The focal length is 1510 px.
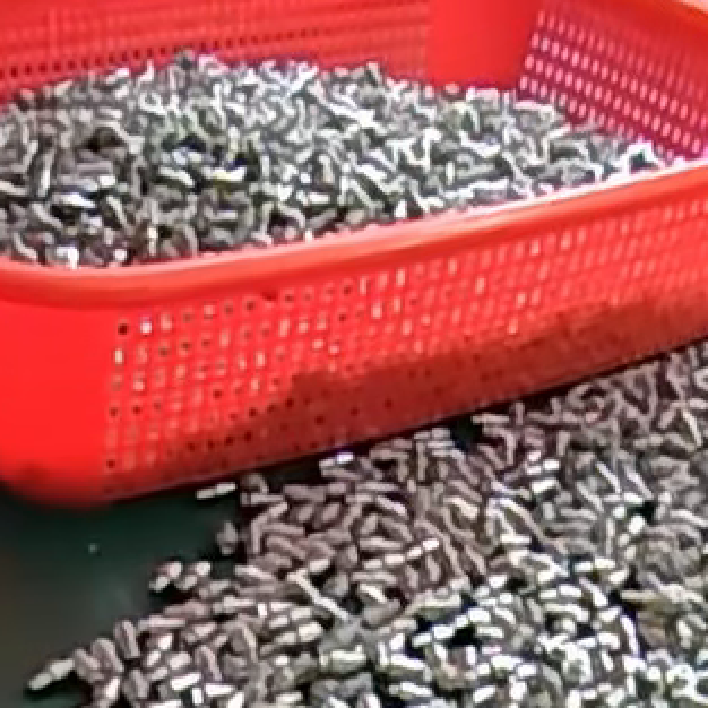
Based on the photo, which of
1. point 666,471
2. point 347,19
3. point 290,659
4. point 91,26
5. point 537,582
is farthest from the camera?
point 347,19

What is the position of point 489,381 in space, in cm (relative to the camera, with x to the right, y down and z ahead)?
(3.4, 0.7, 38.7)

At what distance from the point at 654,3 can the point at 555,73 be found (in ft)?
0.139

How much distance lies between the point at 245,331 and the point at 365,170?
106 millimetres

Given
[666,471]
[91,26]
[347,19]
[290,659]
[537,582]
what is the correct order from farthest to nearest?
[347,19]
[91,26]
[666,471]
[537,582]
[290,659]

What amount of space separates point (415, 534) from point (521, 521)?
0.026 meters

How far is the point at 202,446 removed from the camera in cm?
34.5

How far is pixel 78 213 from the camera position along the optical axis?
15.30 inches

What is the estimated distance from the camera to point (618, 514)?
14.18 inches

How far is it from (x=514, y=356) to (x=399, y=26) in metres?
0.194

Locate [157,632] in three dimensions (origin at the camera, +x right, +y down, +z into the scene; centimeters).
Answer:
(-4.1, 5.7, 30.8)

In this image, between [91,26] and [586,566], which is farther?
[91,26]

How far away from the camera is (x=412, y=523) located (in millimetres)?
350

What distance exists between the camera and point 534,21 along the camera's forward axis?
533 millimetres

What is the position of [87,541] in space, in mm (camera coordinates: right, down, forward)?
(-61, 43, 341)

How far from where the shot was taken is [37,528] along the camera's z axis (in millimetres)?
347

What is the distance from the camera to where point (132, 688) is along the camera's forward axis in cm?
29.5

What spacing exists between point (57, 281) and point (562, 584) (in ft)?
0.430

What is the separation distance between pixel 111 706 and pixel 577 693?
0.093m

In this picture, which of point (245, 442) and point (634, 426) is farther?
point (634, 426)

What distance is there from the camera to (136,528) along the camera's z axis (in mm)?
345

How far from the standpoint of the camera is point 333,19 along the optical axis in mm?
529

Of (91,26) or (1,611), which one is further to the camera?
(91,26)
